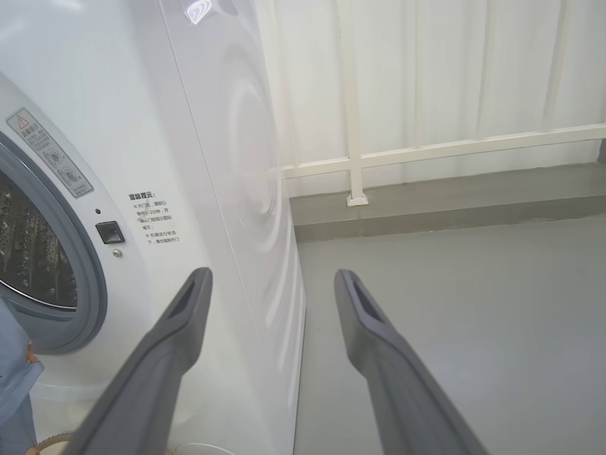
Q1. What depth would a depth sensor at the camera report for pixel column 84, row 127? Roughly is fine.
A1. The photo places pixel column 84, row 127 at a depth of 200 mm.

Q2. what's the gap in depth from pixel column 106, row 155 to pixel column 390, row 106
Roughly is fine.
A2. Seen from the camera, pixel column 390, row 106 lies further off than pixel column 106, row 155 by about 844 mm.

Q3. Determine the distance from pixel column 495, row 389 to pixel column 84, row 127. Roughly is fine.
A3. Measured point to point, pixel column 495, row 389 and pixel column 84, row 127 are 706 mm apart.

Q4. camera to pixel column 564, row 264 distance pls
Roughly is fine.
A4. The z-distance from the camera to pixel column 564, row 264 is 836 mm.

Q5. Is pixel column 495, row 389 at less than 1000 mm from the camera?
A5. Yes.

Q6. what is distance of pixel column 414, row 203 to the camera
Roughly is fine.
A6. Seen from the camera, pixel column 414, row 203 lies at a depth of 1095 mm.

